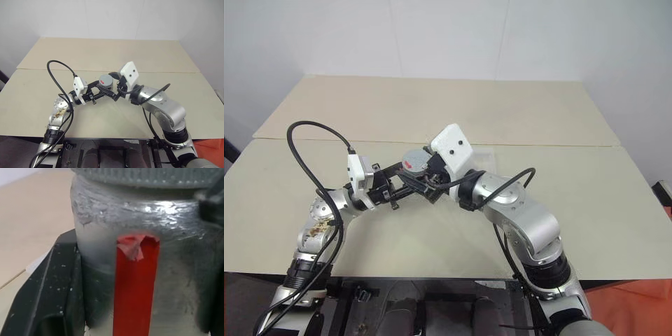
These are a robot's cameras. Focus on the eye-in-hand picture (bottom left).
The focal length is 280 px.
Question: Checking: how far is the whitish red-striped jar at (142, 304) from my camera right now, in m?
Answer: About 0.066 metres.

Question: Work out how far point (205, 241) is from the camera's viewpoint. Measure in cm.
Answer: About 6.1 centimetres.

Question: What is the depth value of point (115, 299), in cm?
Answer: About 6.7 centimetres.

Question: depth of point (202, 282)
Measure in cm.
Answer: About 6.8 centimetres.

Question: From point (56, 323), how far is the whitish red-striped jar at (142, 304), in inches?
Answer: About 0.8 inches.

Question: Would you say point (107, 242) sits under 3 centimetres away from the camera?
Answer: No.

